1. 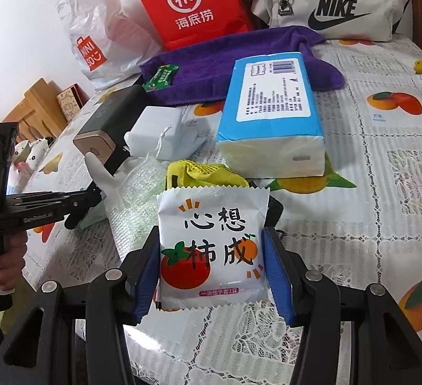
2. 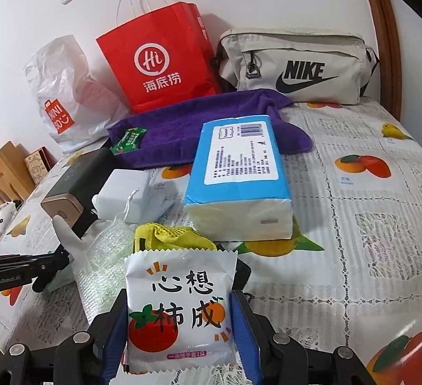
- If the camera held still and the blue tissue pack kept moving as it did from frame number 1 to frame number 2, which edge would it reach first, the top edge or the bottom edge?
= the bottom edge
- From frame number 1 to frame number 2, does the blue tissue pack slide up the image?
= no
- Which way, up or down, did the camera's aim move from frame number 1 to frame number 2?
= up
